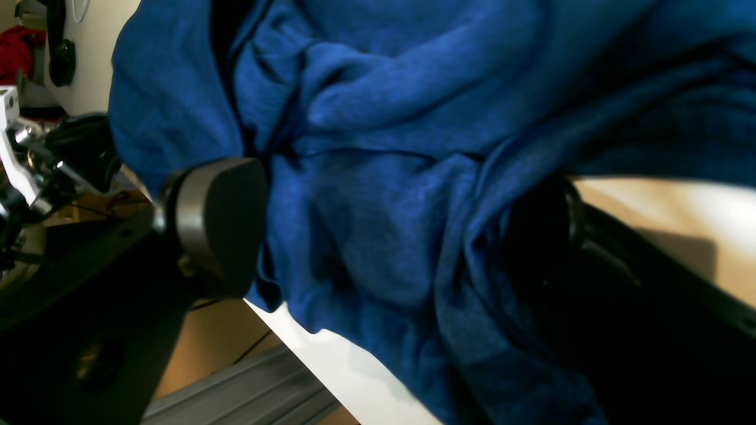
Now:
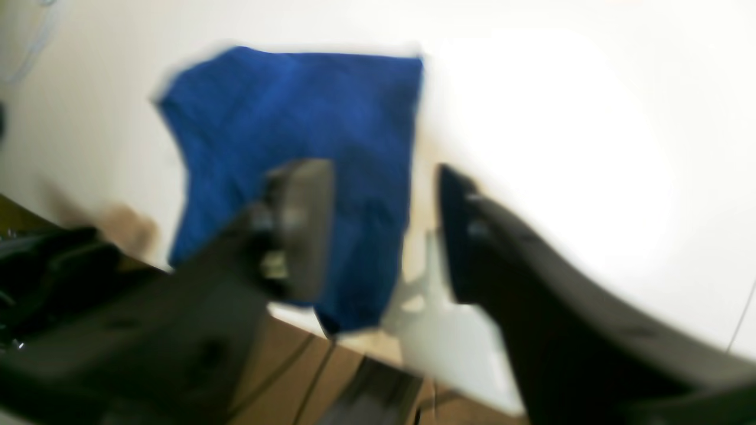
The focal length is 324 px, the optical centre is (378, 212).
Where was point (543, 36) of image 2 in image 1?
out of view
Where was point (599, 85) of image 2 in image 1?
out of view
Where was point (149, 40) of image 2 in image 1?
out of view
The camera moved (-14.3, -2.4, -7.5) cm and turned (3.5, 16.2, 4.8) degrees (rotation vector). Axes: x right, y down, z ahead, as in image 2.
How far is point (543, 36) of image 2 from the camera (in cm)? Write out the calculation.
Same point in image 1: out of view, so can't triangulate
Estimated depth ~ 19.0 cm
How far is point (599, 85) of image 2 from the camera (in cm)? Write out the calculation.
Same point in image 1: out of view, so can't triangulate
Estimated depth ~ 18.3 cm
